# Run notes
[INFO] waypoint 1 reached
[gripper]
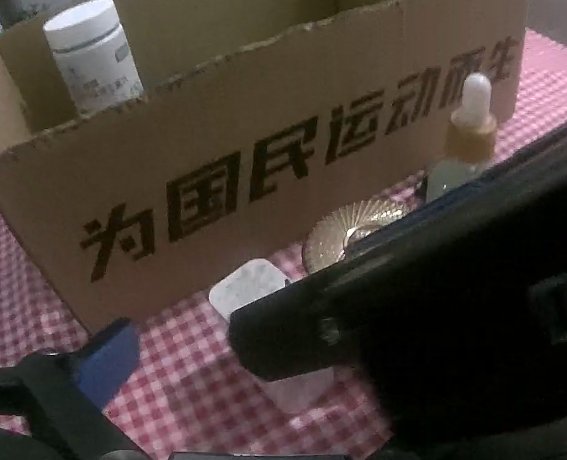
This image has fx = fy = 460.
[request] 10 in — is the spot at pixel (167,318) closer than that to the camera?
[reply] Yes.
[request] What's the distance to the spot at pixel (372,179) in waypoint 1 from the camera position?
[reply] 9.5 in.
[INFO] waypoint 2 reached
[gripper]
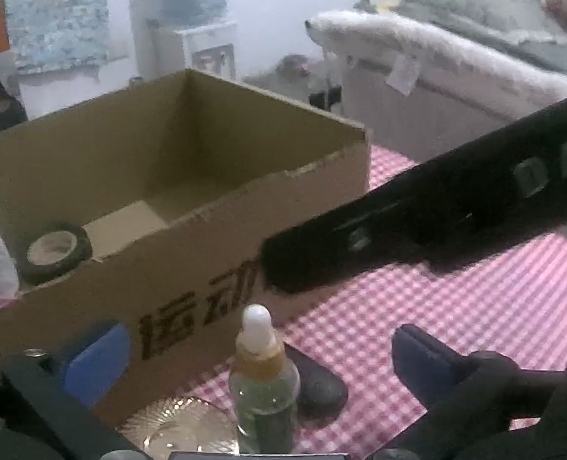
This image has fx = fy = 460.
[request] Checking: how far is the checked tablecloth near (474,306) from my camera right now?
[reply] 11.7 in.
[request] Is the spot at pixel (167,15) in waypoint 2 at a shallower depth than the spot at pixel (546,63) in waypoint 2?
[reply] No.
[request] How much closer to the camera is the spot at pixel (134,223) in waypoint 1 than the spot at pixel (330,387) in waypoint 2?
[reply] 2.6 in.
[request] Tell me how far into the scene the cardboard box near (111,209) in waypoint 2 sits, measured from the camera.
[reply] 15.9 in.
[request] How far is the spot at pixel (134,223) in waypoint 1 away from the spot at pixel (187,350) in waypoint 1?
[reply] 2.6 in.
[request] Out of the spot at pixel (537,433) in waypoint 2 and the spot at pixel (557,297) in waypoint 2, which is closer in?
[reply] The spot at pixel (537,433) in waypoint 2.
